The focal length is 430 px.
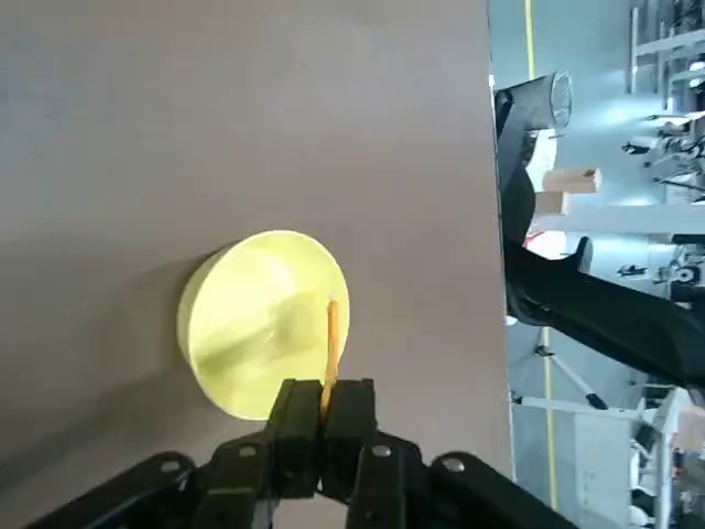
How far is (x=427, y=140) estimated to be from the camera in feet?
1.414

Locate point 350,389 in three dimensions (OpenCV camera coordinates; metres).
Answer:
(-0.002, 0.039, 0.137)

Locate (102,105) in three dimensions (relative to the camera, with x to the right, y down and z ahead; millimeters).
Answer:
(-136, -88, 227)

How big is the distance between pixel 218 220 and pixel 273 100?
0.096 meters

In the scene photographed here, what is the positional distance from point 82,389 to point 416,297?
0.299 m

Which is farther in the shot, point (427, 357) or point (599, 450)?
point (599, 450)

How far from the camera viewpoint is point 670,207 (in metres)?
1.662

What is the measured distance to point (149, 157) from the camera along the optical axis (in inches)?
9.65

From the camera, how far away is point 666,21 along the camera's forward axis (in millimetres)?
3686

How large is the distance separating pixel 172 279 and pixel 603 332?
2.619ft

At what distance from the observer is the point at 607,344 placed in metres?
0.887

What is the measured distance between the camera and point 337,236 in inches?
13.91

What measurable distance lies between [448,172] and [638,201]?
161.69 inches

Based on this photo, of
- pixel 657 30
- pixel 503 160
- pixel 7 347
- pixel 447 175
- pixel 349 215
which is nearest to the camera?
pixel 7 347

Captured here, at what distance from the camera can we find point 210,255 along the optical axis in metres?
0.276

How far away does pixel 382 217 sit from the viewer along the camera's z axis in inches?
15.39

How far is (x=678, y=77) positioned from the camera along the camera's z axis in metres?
4.245

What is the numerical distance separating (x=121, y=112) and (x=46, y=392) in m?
0.154

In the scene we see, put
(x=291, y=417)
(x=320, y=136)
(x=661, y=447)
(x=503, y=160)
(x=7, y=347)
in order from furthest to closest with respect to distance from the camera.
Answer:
(x=661, y=447) → (x=503, y=160) → (x=320, y=136) → (x=7, y=347) → (x=291, y=417)

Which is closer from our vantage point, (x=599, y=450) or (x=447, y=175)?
(x=447, y=175)

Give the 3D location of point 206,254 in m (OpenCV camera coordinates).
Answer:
(-0.096, -0.010, 0.274)

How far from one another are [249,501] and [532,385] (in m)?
2.682

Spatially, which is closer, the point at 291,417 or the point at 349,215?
the point at 291,417
